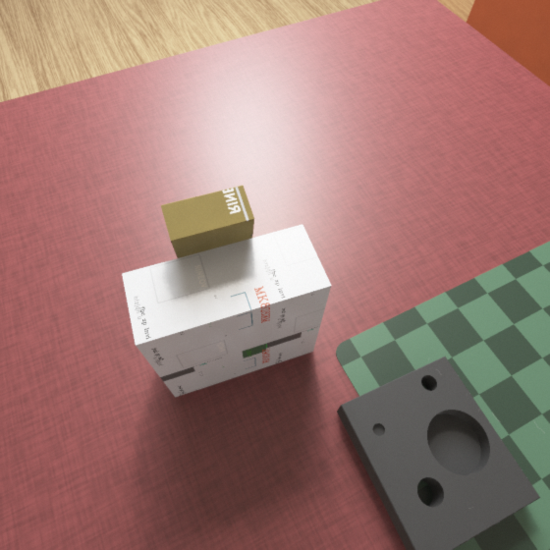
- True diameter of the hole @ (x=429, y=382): 1.1 centimetres
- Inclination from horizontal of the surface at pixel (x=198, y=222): 13°
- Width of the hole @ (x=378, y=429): 0.8 centimetres
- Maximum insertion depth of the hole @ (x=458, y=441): 1.3 centimetres
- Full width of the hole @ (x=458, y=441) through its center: 4.0 centimetres
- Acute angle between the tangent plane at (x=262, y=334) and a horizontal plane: 90°
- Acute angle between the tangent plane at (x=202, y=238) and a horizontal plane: 78°
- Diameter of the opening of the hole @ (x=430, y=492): 1.6 centimetres
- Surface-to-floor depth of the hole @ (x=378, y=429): 0.3 centimetres
